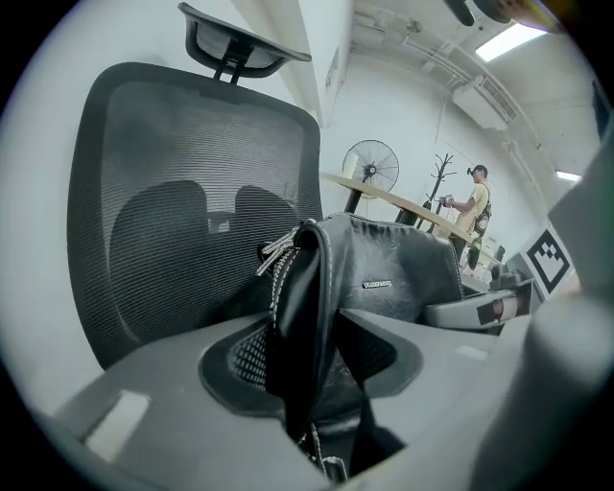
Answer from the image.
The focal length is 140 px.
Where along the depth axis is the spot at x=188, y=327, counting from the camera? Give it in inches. 6.3
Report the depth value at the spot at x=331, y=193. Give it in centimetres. 206.9
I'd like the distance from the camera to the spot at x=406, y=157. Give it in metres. 1.767
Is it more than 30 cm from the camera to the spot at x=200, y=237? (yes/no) No.
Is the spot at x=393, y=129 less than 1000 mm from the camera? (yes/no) No.
